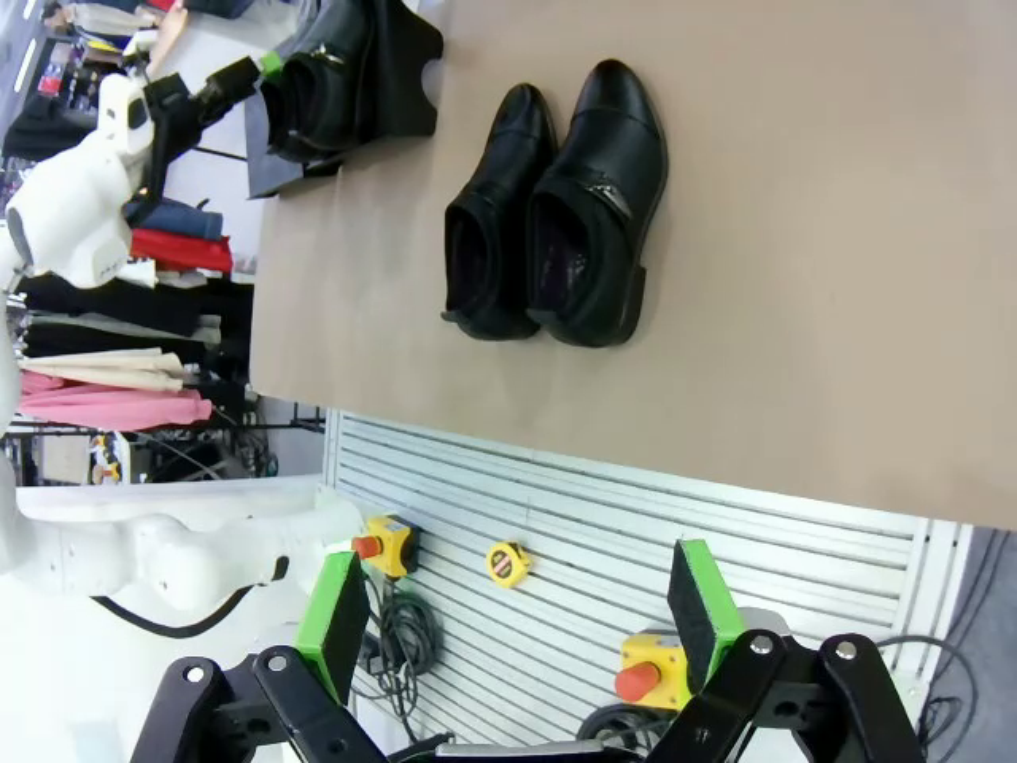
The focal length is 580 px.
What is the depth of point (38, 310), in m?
1.34
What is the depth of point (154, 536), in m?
0.73
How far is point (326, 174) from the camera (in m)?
0.85
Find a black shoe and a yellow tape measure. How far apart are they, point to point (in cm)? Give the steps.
Black shoe: at (598, 194), depth ≈ 43.4 cm
Yellow tape measure: at (510, 563), depth ≈ 74.5 cm
Difference across the image ≈ 38.9 cm
Depth difference = 74.5 - 43.4 = 31.1 cm
Distance = sqrt(difference across the image^2 + depth difference^2) = sqrt(38.9^2 + 31.1^2) = 49.8 cm
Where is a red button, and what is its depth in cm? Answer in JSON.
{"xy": [638, 679], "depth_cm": 53.9}
